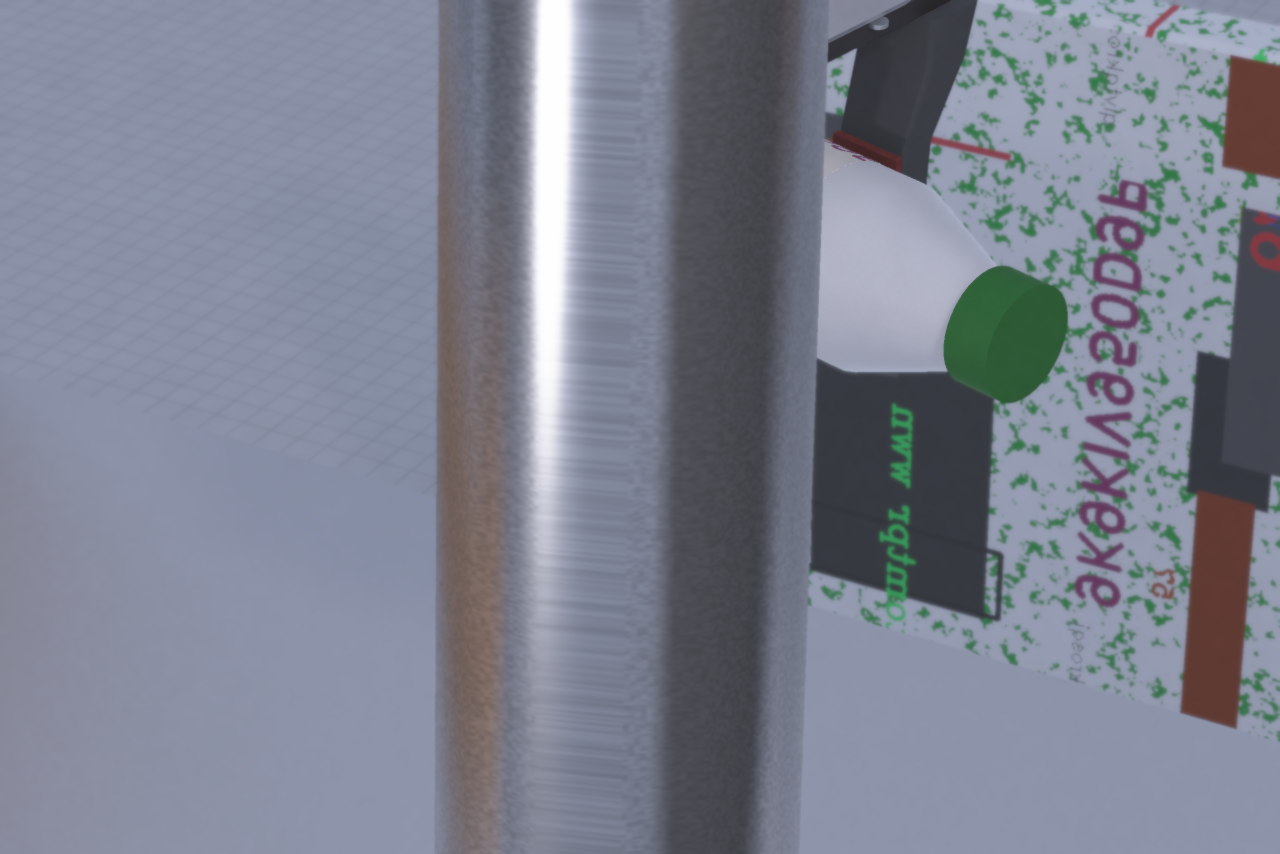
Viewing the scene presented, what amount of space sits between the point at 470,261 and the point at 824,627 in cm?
67.4

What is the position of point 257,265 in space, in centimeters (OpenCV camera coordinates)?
(-33.7, -14.2, 346.6)

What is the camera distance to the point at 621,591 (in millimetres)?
583

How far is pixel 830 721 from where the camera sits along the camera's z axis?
119.7cm

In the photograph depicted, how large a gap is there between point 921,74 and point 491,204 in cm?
40.5

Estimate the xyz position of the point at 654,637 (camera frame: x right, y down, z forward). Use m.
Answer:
(0.002, 0.031, 0.587)

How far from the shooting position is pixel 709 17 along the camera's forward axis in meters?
0.559

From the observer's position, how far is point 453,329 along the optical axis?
58.9cm

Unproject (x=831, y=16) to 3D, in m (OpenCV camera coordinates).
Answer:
(0.045, -0.096, 0.923)

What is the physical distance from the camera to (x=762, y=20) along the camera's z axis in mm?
565

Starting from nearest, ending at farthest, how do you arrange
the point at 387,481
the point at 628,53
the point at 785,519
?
the point at 628,53 → the point at 785,519 → the point at 387,481

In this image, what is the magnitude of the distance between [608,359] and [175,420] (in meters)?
2.675

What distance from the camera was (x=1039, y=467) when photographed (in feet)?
7.523

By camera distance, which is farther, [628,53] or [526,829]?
[526,829]

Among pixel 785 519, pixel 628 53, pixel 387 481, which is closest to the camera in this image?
pixel 628 53

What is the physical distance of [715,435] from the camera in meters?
0.579

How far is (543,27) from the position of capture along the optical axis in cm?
56.0

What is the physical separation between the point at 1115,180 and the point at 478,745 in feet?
5.309

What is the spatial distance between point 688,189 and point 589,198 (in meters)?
0.014

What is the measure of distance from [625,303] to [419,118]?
318.3 cm

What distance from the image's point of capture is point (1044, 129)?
219.1cm

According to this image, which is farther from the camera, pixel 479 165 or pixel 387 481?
pixel 387 481
